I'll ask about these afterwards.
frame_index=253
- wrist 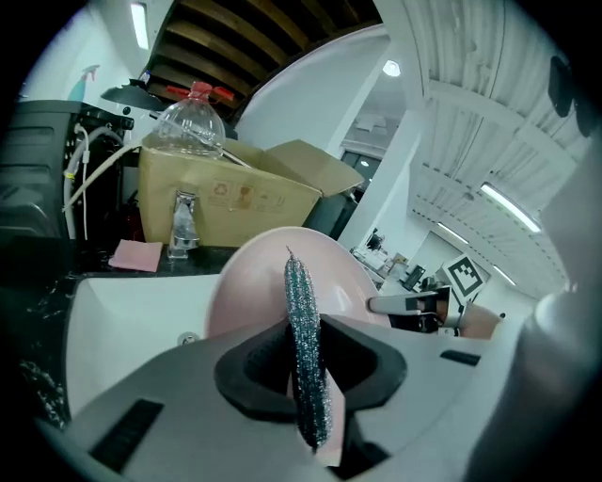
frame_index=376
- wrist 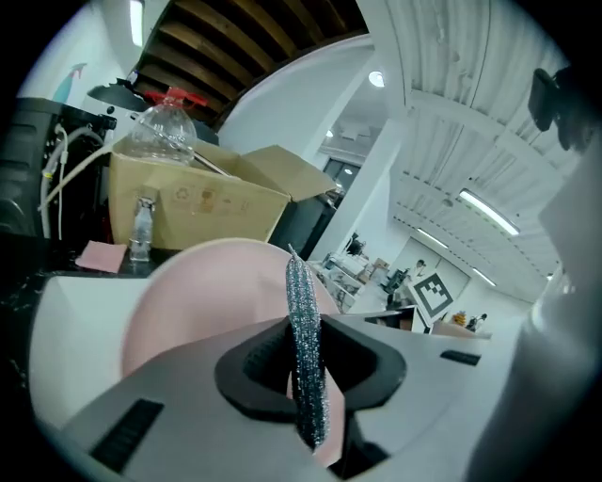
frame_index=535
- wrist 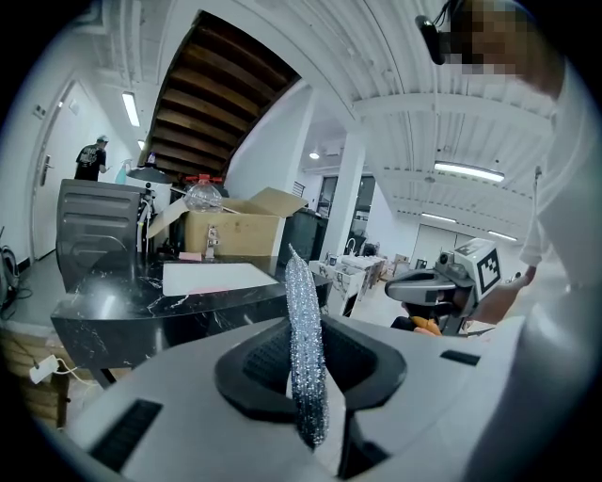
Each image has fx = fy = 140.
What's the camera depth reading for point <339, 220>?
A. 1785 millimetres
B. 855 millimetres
A. 1785 millimetres

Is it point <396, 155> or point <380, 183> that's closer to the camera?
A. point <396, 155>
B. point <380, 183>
A. point <396, 155>

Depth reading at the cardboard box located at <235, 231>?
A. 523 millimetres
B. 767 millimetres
B. 767 millimetres

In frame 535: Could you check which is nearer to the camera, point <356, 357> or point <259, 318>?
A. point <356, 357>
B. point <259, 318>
A. point <356, 357>

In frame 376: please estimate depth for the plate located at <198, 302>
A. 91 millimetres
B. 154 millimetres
A. 91 millimetres

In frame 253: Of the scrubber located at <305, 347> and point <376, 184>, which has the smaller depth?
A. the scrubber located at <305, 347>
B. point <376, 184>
A. the scrubber located at <305, 347>

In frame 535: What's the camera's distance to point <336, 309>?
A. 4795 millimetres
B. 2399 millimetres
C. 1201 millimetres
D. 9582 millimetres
C. 1201 millimetres

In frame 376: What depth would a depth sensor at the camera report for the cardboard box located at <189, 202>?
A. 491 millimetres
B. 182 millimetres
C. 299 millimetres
C. 299 millimetres

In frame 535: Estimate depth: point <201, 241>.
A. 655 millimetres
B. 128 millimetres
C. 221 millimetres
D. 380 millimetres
A. 655 millimetres

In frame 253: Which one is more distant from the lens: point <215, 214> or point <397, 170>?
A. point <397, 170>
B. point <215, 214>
A. point <397, 170>

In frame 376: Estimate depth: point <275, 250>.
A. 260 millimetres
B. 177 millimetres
B. 177 millimetres

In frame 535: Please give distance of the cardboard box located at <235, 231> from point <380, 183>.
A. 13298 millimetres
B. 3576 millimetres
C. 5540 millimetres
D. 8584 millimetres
B. 3576 millimetres

